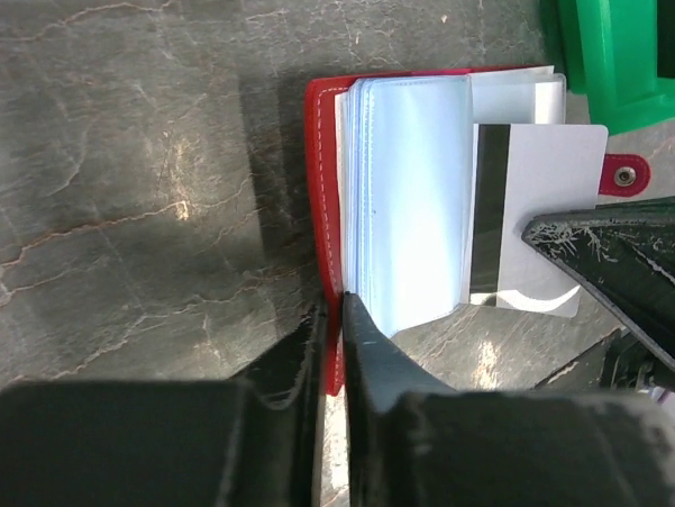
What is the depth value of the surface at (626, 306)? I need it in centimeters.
17.2 centimeters.
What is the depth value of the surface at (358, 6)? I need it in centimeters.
14.6 centimeters.
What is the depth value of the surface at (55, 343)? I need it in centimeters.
11.7 centimeters.
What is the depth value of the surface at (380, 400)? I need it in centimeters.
6.6 centimeters.
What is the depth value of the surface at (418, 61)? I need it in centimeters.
16.7 centimeters.
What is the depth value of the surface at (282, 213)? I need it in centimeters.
14.9 centimeters.
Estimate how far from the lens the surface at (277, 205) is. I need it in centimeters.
14.7 centimeters.
